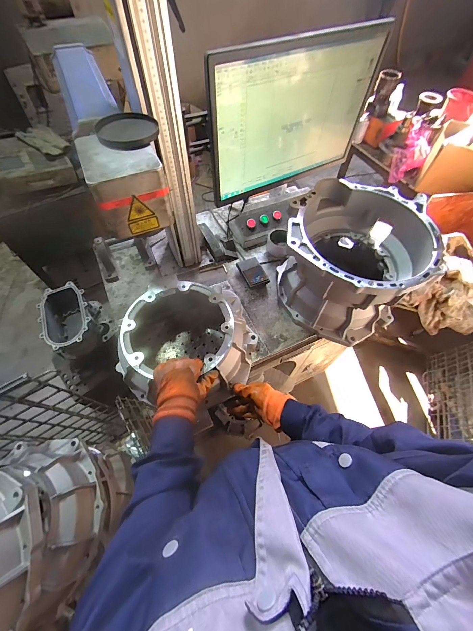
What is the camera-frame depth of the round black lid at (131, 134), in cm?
38.3
